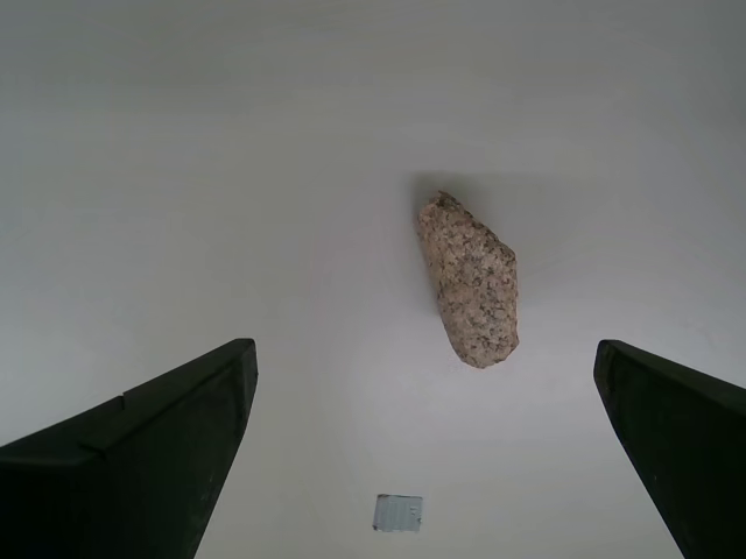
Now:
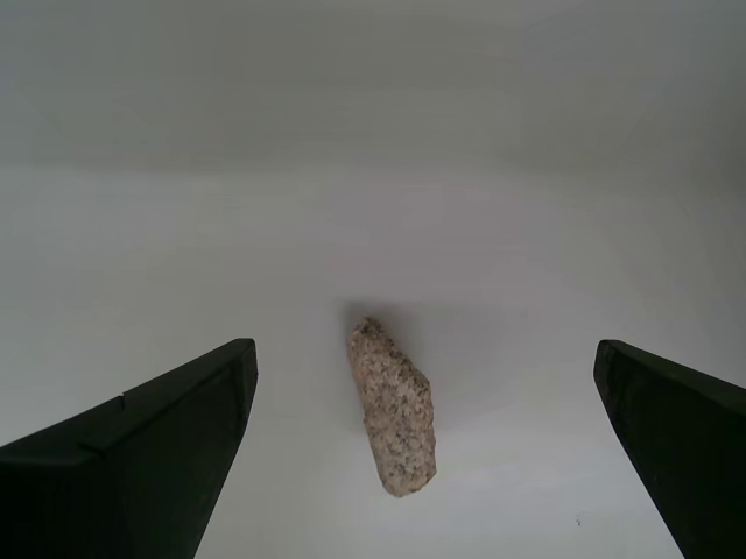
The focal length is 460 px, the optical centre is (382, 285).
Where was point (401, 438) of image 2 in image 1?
[485, 310]
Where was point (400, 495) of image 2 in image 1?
[483, 366]
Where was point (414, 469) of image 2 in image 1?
[499, 340]
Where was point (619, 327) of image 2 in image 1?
[697, 194]
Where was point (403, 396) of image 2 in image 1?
[489, 267]
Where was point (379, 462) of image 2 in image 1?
[457, 337]
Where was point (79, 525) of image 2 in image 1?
on the gripper
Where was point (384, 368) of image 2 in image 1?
[466, 240]
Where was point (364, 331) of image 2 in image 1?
[440, 204]
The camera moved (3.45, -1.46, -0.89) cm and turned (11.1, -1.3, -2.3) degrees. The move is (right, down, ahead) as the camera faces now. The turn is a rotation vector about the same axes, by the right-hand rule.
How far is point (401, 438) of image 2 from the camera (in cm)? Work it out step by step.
In image 1: (485, 310)
Lens distortion: small
Corrected for the turn = (485, 310) rotated by (-11.1, 1.3, 2.3) degrees = (496, 406)
Disparity in x = 496 - 401 = 95 px
Pixels from centre = 496 - 382 = 114 px
Depth = (focal length * move right - pixels from centre * move ahead) / disparity = (460 * 3.45 - 114 * (-0.89)) / 95 = (1587 - (-101.46)) / 95 = 1688.46 / 95 = 17.8 cm
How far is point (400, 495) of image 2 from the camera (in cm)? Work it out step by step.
In image 1: (483, 366)
Lens distortion: small
Corrected for the turn = (483, 366) rotated by (-11.1, 1.3, 2.3) degrees = (495, 468)
Disparity in x = 495 - 400 = 95 px
Pixels from centre = 495 - 382 = 113 px
Depth = (focal length * move right - pixels from centre * move ahead) / disparity = (460 * 3.45 - 113 * (-0.89)) / 95 = (1587 - (-100.57)) / 95 = 1687.57 / 95 = 17.8 cm
